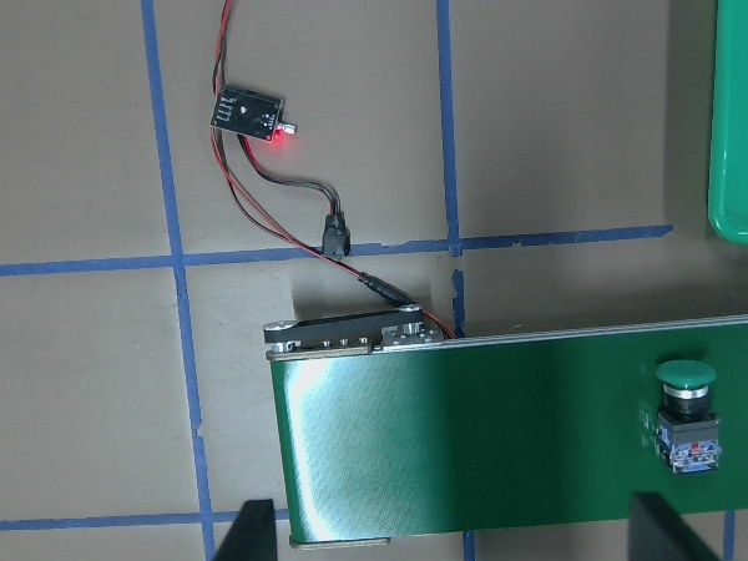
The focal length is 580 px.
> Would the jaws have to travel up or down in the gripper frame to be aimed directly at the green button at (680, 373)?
Down
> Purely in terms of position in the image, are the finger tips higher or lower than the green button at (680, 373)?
Lower
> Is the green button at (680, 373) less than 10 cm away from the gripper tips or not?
No
